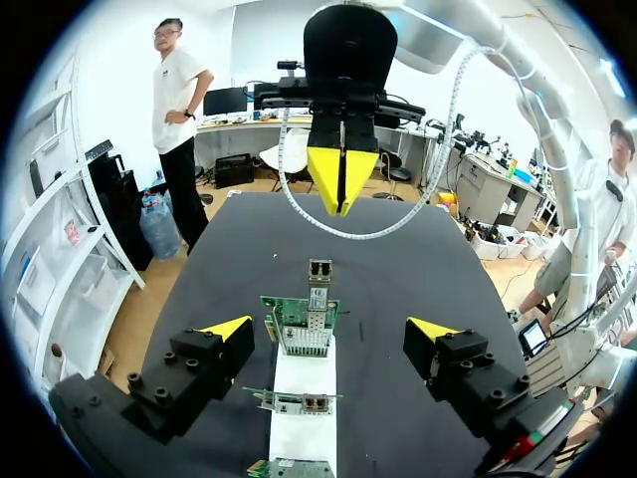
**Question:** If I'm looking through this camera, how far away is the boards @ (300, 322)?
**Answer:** 18.9 centimeters

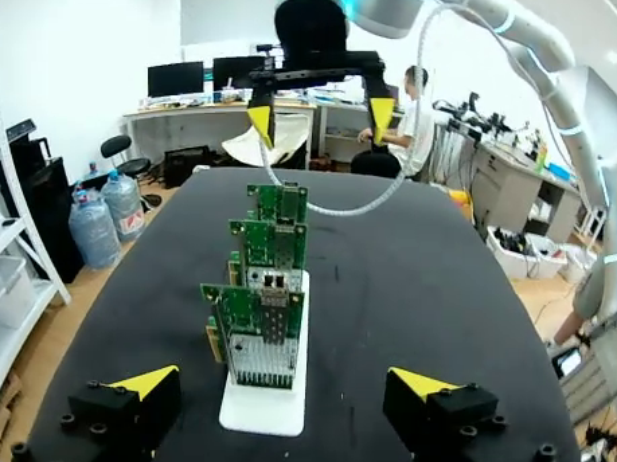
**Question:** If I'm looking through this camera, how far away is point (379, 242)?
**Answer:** 49.2 centimeters

